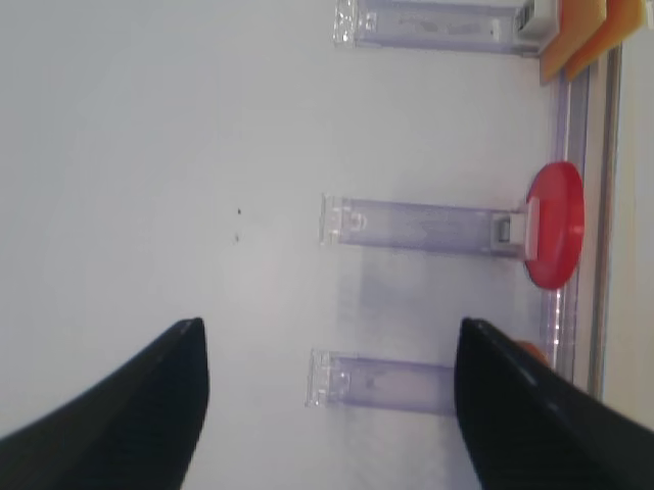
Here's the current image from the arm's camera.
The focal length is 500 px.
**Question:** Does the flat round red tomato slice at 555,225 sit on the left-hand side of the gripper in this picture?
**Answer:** No.

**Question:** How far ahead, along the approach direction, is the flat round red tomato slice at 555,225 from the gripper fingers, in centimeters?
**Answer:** 17.8

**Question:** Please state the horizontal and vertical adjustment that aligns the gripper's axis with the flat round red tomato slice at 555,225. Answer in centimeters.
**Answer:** 13.8 right; 4.2 down

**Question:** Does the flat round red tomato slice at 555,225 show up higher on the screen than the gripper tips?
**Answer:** Yes.

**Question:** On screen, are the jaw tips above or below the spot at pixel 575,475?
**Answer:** Above.

